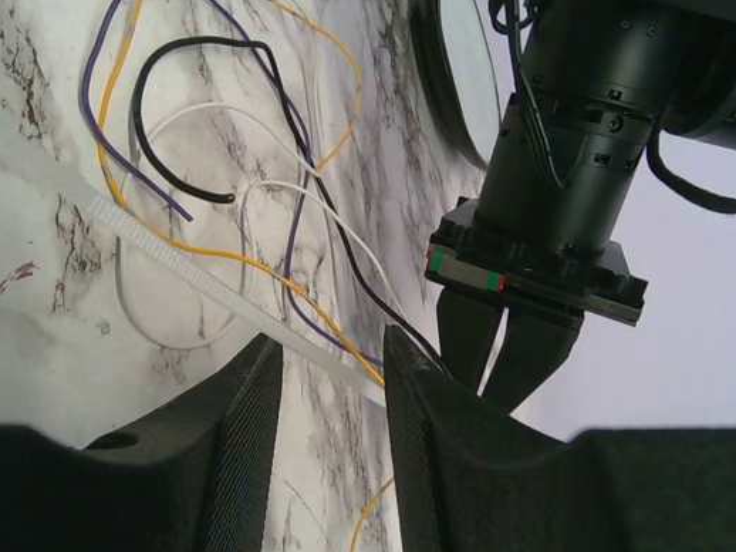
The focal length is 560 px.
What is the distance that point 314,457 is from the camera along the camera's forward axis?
0.781ft

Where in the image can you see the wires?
(137, 107)

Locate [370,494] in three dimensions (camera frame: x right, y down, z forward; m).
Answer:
(0.001, 0.108, 0.277)

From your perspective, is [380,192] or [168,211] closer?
[168,211]

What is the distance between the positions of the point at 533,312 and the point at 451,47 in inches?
13.35

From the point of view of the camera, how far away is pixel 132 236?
0.545ft

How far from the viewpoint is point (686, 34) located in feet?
0.684

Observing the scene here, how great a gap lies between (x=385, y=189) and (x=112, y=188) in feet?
0.703

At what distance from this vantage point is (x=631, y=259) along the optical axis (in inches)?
26.17

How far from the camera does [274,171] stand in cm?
24.4

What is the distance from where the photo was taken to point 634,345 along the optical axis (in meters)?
0.661

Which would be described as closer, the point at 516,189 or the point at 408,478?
the point at 408,478

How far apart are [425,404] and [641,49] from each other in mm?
174

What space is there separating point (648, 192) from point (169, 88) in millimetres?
613

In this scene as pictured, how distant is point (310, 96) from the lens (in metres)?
0.284

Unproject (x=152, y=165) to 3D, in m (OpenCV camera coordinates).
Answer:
(-0.068, -0.035, 0.172)

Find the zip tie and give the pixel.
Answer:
(169, 251)

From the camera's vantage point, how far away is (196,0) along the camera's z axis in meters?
0.211

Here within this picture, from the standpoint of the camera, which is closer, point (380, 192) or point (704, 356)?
point (380, 192)
